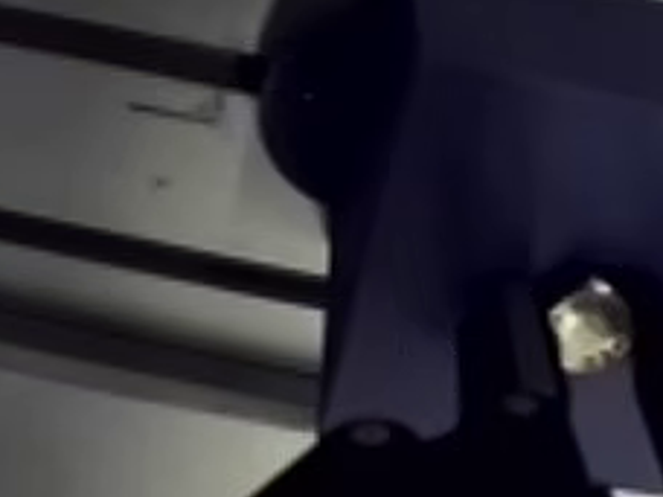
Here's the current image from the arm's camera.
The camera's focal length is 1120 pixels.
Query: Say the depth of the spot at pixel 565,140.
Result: About 16.6 centimeters from the camera.
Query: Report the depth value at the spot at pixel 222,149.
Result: It's about 24.5 centimeters away.
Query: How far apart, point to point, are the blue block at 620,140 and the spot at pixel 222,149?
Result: Roughly 10.5 centimeters in a straight line.
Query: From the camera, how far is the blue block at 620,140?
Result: Roughly 16.6 centimeters.
